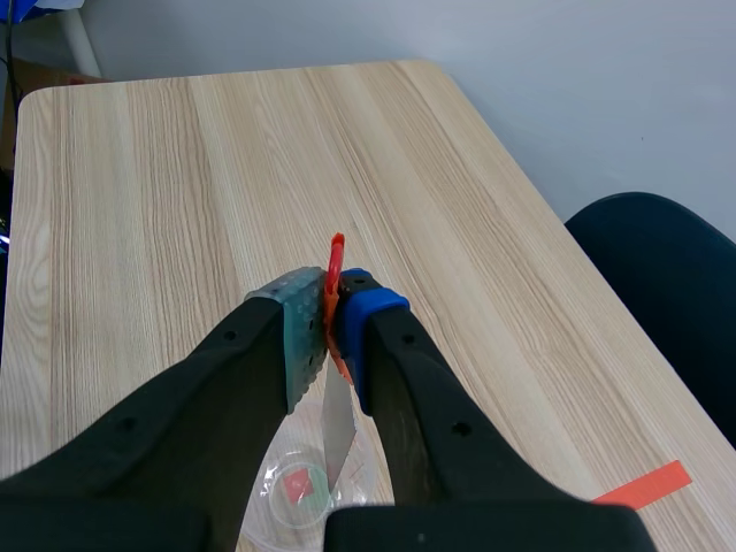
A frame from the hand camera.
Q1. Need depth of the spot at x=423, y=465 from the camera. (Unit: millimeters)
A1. Maybe 64 mm.

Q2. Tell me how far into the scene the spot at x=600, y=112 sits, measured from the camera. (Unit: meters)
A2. The depth is 0.720 m.

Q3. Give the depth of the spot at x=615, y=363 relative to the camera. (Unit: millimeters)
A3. I'd say 455 mm.

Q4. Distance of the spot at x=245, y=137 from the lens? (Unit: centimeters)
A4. I'd say 56.7 cm.

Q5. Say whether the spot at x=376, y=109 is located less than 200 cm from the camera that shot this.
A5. Yes.

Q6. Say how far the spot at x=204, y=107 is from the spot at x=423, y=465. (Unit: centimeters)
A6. Looks like 62.4 cm.

